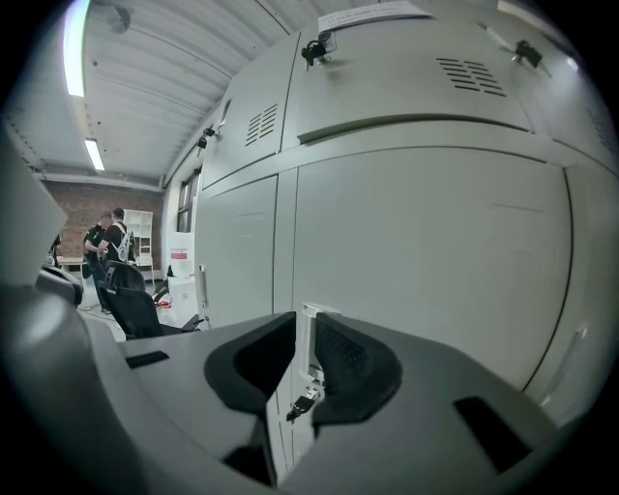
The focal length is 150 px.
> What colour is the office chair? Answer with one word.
Black
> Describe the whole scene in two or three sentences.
A wide fisheye view shows the dark-padded jaws of a gripper in front of a bank of pale grey metal cabinets with keys hanging from their locks. To the left, the room opens up to a black office chair and people in dark clothes standing near a brick wall. Long strip lights hang from a white ceiling.
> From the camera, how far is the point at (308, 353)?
approximately 149 millimeters
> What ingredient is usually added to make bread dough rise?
Yeast
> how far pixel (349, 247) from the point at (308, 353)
approximately 133 millimeters
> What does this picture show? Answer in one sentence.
It shows a gripper facing grey metal lockers in a room where people stand in the background.
